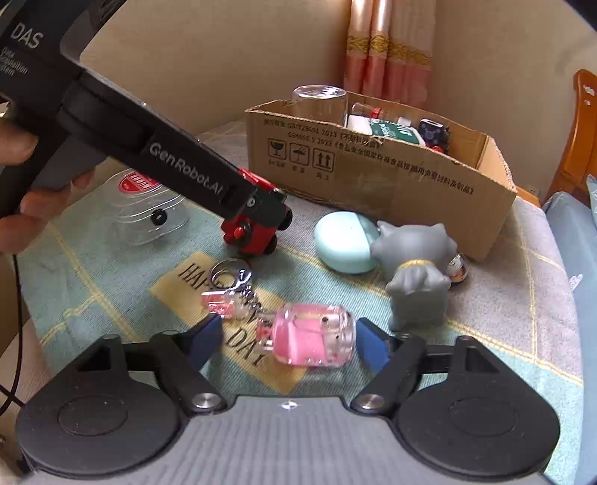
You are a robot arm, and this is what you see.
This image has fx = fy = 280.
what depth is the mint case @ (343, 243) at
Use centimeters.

18.9 cm

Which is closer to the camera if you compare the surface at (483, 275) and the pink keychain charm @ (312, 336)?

The pink keychain charm @ (312, 336)

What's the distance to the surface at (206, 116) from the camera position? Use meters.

0.413 m

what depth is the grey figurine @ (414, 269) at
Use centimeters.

14.0 cm

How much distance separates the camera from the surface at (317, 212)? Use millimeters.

249 mm

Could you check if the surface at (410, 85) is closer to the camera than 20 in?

No

